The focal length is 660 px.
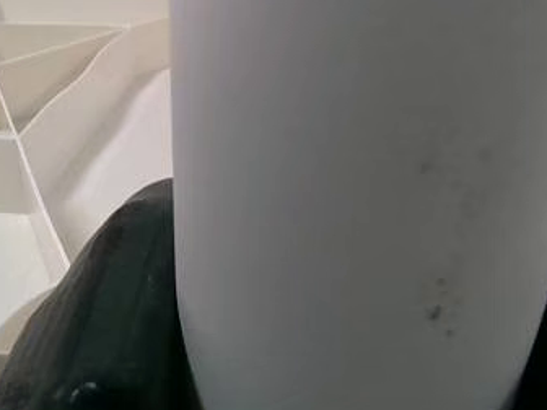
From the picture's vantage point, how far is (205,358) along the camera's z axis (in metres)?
0.063

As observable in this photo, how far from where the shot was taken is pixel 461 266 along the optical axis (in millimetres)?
54

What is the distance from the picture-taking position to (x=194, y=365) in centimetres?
6.4

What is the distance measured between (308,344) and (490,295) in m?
0.016

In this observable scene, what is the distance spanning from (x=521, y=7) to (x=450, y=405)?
0.114ft

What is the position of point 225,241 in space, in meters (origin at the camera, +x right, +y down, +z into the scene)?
(-0.004, 0.003, 0.056)

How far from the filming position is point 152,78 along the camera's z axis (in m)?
0.363

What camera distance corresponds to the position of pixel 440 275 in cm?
5.4

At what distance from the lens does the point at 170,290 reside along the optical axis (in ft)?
0.211

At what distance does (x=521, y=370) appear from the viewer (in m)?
0.064

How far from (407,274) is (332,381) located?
1.2 cm

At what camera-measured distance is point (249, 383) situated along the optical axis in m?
0.060

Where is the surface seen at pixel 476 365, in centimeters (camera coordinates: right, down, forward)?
(1.8, 1.4, 5.9)

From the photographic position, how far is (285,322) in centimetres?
5.7

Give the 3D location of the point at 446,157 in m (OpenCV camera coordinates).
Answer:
(0.014, -0.004, 0.052)
